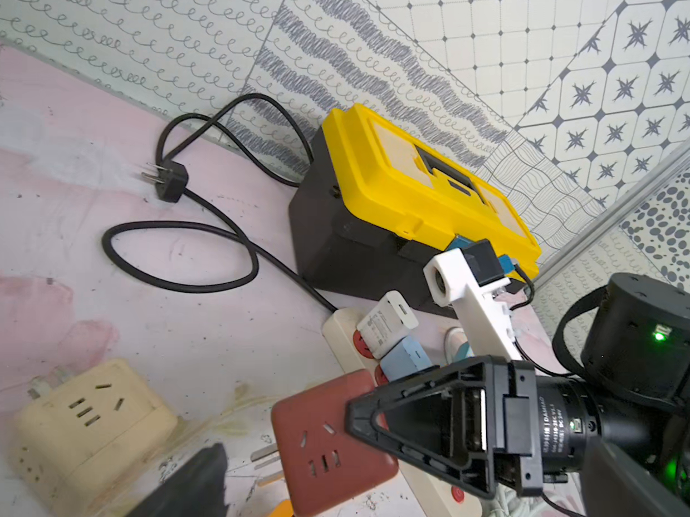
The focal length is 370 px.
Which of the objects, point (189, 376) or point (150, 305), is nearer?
point (189, 376)

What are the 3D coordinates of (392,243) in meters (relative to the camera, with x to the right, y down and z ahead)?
(0.059, -0.017, 0.438)

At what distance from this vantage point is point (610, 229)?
0.815 meters

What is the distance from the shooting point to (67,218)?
0.379 meters

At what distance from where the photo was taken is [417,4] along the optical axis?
19.79 inches

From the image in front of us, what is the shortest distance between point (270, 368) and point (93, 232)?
0.645 feet

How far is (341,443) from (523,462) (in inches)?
3.82

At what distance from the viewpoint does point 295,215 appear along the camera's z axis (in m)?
0.530

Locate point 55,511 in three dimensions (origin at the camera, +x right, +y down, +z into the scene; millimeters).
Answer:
(-161, 135, 245)

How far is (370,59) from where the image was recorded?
1.789ft

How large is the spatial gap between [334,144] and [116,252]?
23.6 cm

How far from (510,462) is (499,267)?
0.114m

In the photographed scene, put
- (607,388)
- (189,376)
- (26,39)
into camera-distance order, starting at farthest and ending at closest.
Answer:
(26,39) → (189,376) → (607,388)

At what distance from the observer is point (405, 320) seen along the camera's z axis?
1.296 ft

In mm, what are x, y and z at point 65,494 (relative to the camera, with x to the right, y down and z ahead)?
(-142, 116, 224)

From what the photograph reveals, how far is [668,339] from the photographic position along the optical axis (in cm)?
17.3

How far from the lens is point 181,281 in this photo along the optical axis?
398mm

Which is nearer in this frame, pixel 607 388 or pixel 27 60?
pixel 607 388

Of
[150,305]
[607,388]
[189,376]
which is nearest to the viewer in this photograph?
[607,388]

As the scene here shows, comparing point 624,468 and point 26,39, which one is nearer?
point 624,468

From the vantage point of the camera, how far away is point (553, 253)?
2.927ft

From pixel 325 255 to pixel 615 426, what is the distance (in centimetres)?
31.6

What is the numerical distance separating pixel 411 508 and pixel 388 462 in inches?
8.11
